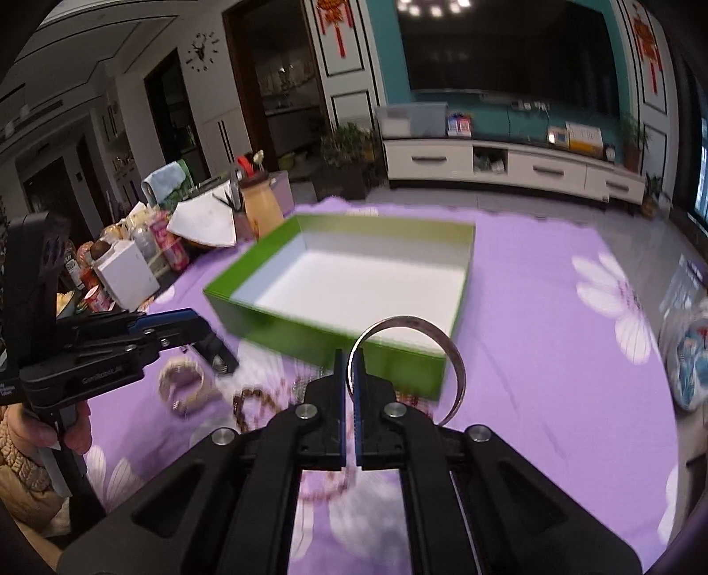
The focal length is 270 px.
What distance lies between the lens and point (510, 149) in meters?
1.343

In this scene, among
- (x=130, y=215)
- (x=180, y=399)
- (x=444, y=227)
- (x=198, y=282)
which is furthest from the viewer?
(x=130, y=215)

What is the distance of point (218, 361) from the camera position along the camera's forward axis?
0.288 meters

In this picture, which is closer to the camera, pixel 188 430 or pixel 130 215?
pixel 188 430

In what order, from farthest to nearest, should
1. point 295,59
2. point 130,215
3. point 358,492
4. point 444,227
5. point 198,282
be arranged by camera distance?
point 295,59
point 130,215
point 198,282
point 444,227
point 358,492

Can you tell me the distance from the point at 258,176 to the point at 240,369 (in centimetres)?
34.0

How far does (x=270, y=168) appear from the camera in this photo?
265.7cm

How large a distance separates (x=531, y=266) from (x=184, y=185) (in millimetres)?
840

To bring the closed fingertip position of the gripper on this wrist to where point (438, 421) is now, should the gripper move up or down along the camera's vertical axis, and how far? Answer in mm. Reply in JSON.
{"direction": "down", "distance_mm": 76}

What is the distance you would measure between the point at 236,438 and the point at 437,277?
324 millimetres

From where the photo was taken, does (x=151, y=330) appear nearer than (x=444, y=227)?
Yes

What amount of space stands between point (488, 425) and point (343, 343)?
0.143m

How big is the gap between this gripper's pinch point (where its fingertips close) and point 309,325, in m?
0.094

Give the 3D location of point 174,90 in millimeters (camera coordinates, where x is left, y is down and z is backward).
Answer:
(2647, -2989, -2630)

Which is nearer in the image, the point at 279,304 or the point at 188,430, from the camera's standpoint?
the point at 188,430

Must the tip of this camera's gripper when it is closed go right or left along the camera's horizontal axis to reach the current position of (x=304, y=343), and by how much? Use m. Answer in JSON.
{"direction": "left", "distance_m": 0.043}

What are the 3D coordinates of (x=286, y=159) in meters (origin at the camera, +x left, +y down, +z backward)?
(0.780, -1.588, -3.058)

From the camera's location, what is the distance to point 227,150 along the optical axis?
248.8cm

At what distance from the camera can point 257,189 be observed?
0.457 meters

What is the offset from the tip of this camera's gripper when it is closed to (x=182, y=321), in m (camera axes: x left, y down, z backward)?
(0.118, -0.013, -0.036)

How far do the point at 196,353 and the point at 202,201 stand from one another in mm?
410

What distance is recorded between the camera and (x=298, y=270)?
0.418 meters

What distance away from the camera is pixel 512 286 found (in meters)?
0.309

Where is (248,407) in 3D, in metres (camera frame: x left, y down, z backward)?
(0.101, 0.120, -0.242)

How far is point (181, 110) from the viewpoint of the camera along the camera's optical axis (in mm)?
2921

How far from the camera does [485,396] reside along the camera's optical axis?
20.8 centimetres

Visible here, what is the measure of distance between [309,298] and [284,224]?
0.128 metres
